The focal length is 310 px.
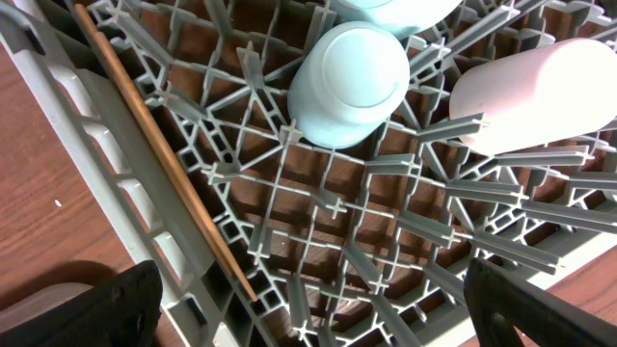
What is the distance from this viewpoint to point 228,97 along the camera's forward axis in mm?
252

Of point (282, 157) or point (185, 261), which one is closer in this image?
point (185, 261)

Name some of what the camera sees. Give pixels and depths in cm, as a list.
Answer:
- chopstick (165, 153): 24.0 cm
- cup (540, 96): 18.6 cm

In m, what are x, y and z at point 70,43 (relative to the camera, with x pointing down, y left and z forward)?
(-0.090, 0.164, 0.217)

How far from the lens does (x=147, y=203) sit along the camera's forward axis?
20.5 centimetres

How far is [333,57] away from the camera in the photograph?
0.553ft

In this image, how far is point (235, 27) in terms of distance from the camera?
0.264 meters

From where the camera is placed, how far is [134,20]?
183mm

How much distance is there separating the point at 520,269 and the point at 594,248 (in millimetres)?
65

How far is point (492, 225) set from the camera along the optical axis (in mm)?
281

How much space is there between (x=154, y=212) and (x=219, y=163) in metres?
0.057

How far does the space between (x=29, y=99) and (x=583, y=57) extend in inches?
15.72

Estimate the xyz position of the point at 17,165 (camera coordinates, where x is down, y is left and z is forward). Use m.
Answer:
(-0.006, 0.239, 0.257)

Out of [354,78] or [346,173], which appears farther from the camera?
[346,173]

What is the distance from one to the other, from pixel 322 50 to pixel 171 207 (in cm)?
15.1

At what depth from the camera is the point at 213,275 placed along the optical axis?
24.4 cm

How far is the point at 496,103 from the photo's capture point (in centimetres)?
21.1

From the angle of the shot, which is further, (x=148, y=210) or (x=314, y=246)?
(x=314, y=246)
